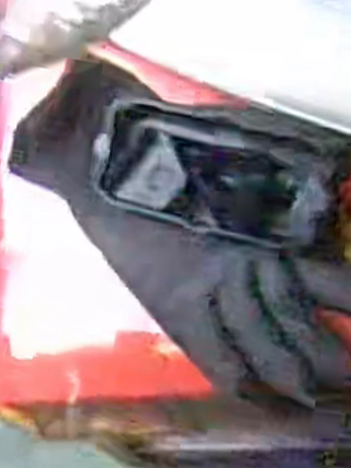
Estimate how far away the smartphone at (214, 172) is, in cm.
48.4
